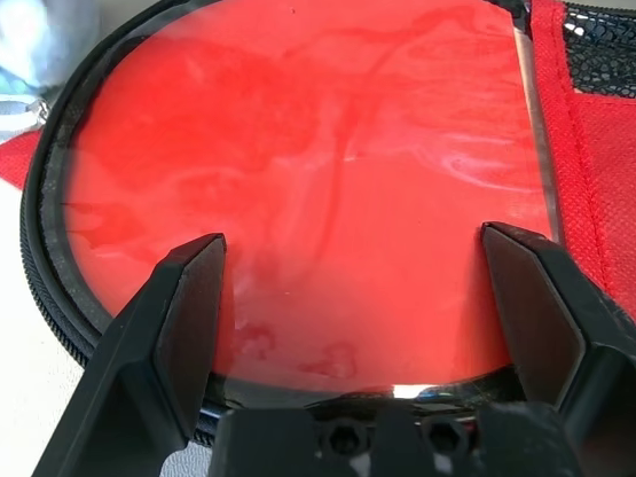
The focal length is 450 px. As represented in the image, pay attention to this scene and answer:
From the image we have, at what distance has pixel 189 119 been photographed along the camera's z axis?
155 millimetres

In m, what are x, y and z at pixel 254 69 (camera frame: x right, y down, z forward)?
(-0.023, -0.061, 0.163)

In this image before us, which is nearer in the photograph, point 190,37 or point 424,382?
point 424,382

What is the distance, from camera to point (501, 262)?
0.112 meters

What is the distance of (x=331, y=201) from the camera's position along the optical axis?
13.6cm

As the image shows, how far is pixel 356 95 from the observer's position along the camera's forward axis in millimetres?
154

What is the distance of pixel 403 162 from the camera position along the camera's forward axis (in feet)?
0.461

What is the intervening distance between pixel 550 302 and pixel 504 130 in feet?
0.242

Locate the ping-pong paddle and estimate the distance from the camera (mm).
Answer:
(311, 169), 142 mm

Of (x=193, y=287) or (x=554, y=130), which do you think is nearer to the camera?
(x=193, y=287)

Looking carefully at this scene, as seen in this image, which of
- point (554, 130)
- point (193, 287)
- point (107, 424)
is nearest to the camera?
point (107, 424)

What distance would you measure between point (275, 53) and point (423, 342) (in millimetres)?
114

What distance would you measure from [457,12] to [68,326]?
0.167m

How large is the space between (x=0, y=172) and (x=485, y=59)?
0.596ft

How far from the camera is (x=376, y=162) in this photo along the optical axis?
14.1 centimetres

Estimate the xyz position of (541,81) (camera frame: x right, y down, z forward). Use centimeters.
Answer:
(7.7, -5.4, 15.3)

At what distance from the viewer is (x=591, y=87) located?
15.2cm

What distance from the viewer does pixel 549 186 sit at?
0.133 meters
